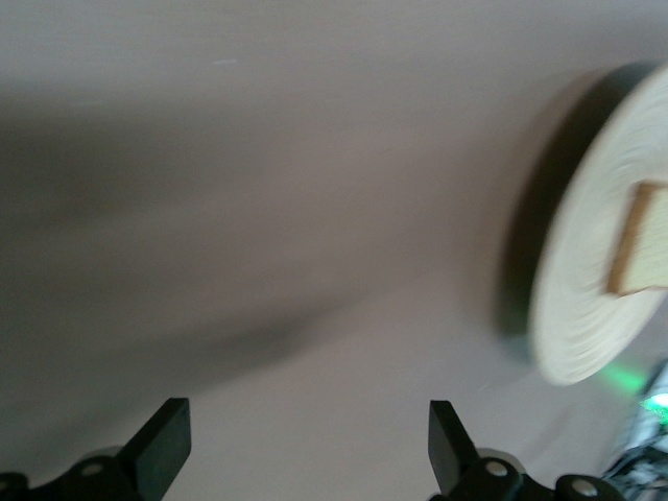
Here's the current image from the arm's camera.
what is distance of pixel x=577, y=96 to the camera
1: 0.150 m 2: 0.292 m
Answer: 2
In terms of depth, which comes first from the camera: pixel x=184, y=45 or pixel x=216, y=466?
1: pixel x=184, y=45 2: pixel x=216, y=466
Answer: 1
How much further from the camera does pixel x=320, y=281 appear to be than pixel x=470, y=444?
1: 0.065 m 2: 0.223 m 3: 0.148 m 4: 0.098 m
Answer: 4
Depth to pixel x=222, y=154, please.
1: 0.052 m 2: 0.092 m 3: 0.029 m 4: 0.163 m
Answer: 4
